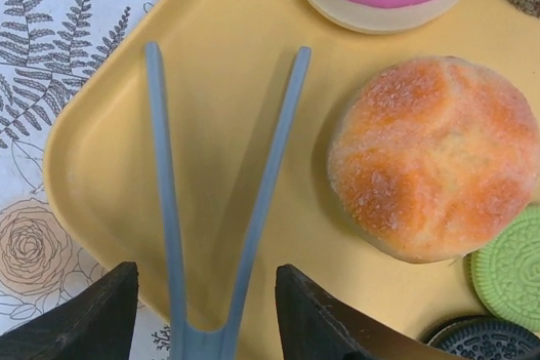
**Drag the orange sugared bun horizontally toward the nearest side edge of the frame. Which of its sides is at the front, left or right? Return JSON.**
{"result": "right"}

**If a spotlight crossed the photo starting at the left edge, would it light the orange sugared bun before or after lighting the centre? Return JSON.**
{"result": "after"}

